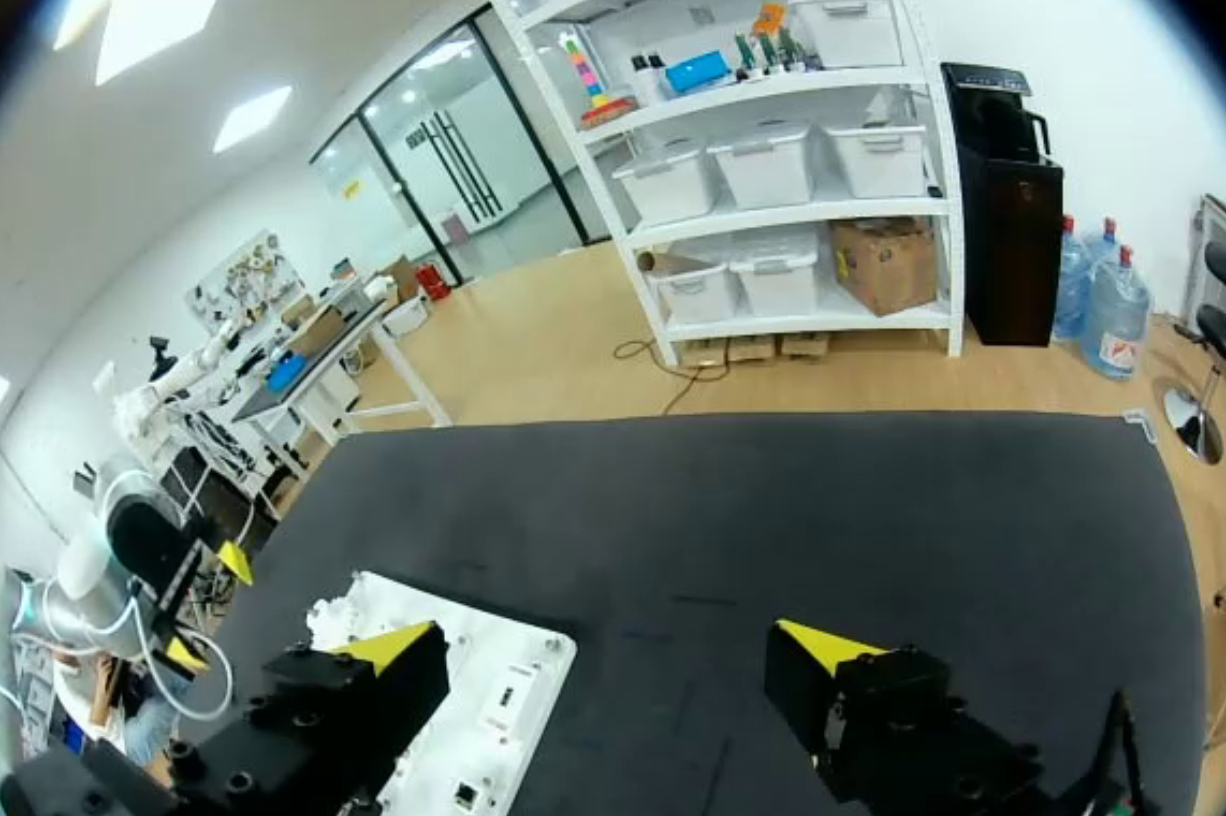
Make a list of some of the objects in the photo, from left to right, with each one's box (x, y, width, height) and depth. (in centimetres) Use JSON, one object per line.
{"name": "cardboard box", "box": [290, 307, 56, 49], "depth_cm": 155.8}
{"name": "cardboard box", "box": [382, 256, 39, 49], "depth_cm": 339.4}
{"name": "white plastic bin", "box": [612, 140, 105, 85], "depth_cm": 118.5}
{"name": "white storage shelf", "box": [627, 172, 324, 77], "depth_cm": 103.0}
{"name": "white plastic bin", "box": [646, 241, 95, 83], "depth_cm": 147.3}
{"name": "white storage shelf", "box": [666, 281, 285, 60], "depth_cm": 133.3}
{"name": "white plastic bin", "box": [709, 120, 103, 88], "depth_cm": 100.9}
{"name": "white plastic bin", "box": [728, 228, 90, 90], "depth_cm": 130.4}
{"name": "cardboard box", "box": [728, 335, 47, 28], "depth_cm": 156.2}
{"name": "cardboard box", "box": [779, 333, 50, 26], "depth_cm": 145.6}
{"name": "white plastic bin", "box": [824, 122, 101, 76], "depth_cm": 82.4}
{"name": "cardboard box", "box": [831, 217, 105, 99], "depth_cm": 108.7}

